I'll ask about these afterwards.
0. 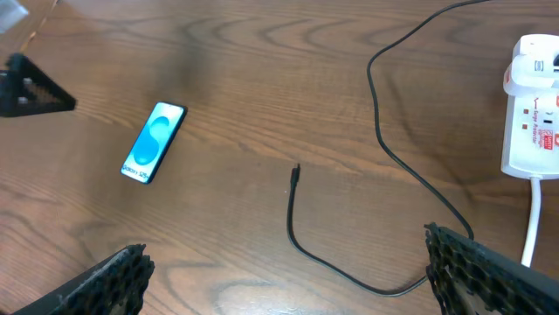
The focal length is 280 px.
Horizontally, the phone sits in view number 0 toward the left.
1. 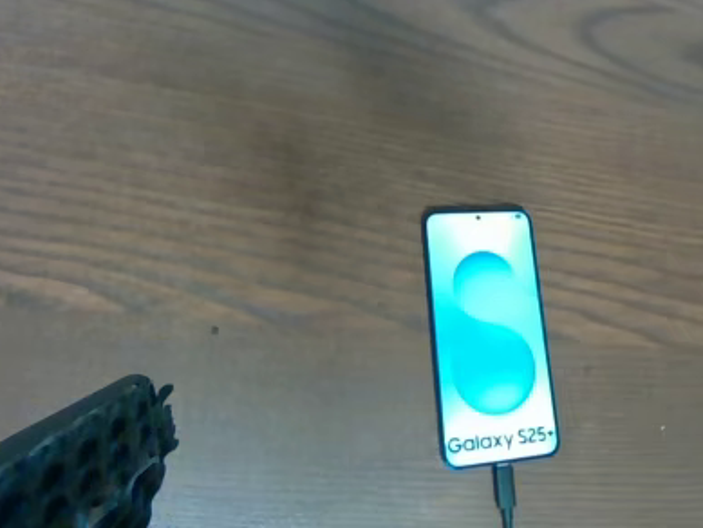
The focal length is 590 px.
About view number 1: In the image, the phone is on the right.
